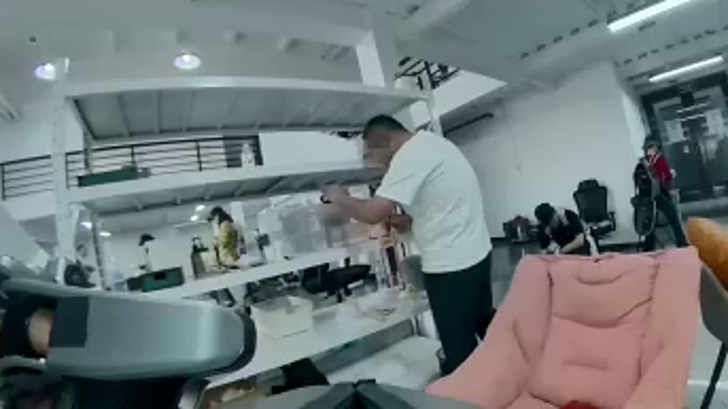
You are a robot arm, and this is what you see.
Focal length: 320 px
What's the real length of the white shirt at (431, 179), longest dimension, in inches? about 24.8 in
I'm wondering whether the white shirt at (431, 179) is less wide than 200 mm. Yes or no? no
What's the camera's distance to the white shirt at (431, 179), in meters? about 1.369 m
